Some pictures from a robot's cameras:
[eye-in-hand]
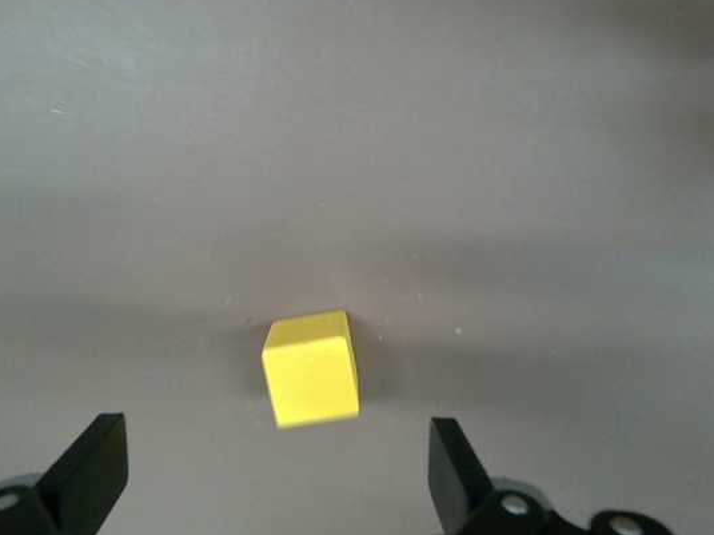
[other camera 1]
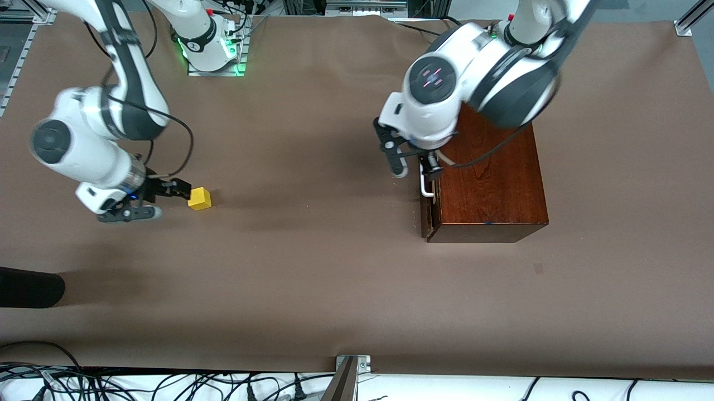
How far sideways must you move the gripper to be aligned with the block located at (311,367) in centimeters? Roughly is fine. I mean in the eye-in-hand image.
right 1 centimetre
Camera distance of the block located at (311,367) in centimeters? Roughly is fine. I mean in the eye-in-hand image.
approximately 29 centimetres
